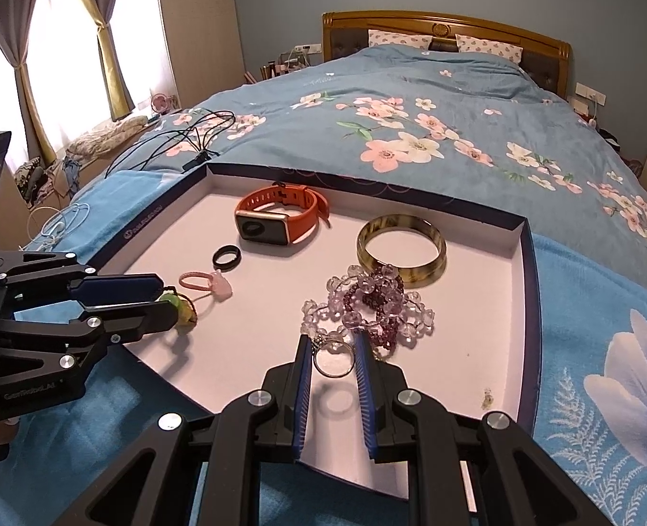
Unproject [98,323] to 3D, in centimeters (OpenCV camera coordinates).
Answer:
(-10.3, 2.6, 10.2)

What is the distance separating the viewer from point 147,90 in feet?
6.350

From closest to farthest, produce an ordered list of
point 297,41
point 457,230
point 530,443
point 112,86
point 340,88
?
1. point 530,443
2. point 457,230
3. point 340,88
4. point 112,86
5. point 297,41

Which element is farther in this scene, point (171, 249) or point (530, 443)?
point (171, 249)

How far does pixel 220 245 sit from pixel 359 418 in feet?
0.536

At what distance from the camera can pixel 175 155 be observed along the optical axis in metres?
0.668

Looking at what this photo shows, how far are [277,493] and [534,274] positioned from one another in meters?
0.175

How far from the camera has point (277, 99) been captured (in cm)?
89.3

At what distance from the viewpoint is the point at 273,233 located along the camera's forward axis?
0.671 feet

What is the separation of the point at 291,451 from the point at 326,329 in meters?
0.096

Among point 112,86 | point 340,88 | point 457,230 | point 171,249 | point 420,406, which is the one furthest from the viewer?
point 112,86

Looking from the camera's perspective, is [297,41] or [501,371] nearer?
[501,371]

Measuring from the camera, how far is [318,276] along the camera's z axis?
0.188 metres

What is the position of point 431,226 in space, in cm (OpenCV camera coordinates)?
(7.8, -2.6, 19.9)

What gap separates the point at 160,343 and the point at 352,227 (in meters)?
0.159

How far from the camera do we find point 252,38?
2.089 meters

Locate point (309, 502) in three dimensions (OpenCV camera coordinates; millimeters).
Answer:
(-7, 103, 95)

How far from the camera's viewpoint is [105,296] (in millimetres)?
136

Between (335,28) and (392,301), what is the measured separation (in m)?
2.368

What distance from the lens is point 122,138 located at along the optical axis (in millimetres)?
1608

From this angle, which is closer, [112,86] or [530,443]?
[530,443]

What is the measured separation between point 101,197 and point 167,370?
0.351 metres

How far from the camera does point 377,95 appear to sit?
671 millimetres
